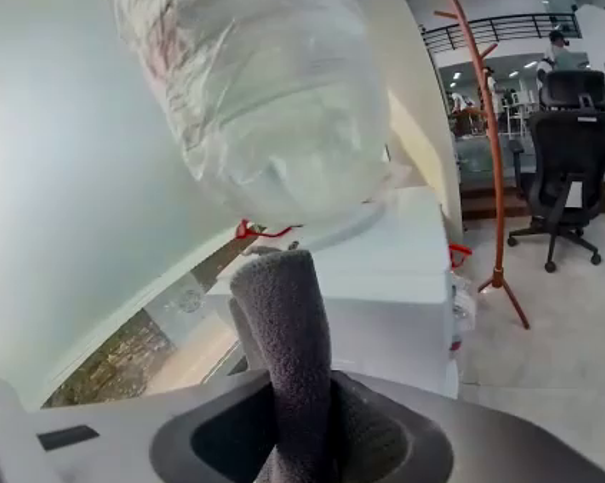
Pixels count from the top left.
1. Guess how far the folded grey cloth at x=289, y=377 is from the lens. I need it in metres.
0.082 metres.
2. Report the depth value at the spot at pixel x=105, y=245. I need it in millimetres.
464 millimetres.
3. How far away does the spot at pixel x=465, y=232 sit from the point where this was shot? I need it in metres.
1.642 metres.
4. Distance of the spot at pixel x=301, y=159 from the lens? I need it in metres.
0.185 metres.
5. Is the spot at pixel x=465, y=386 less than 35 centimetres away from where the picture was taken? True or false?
False.
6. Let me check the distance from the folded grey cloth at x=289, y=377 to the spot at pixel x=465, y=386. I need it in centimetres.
105.4 centimetres.
